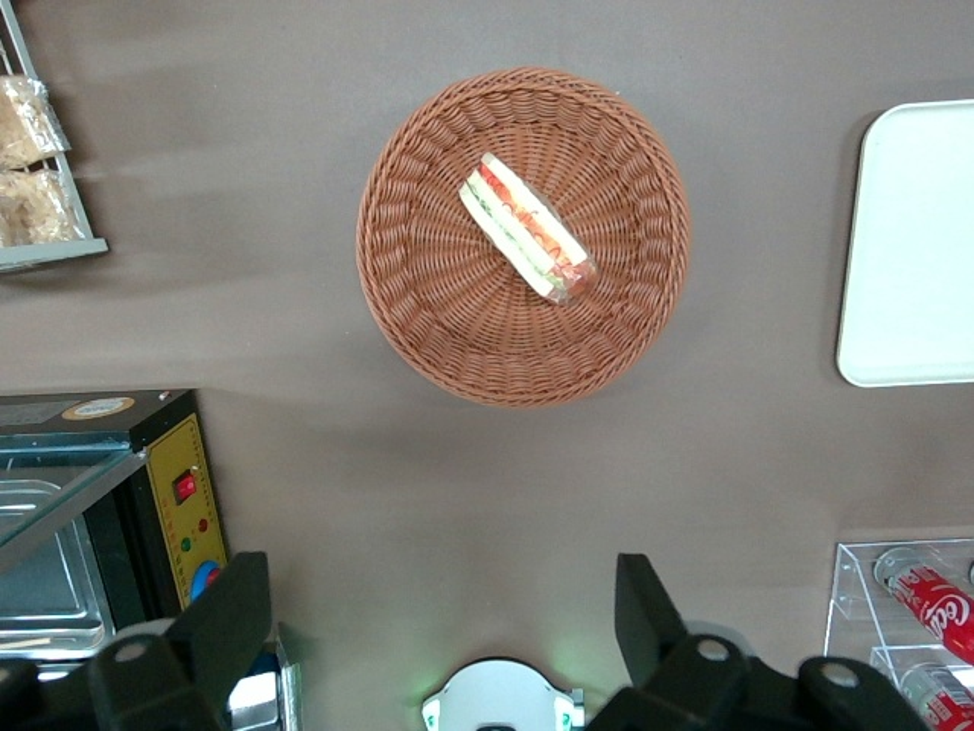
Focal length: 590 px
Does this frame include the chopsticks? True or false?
false
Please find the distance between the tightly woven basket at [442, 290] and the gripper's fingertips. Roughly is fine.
about 17 in
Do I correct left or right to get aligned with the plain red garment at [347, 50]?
I don't see a plain red garment.
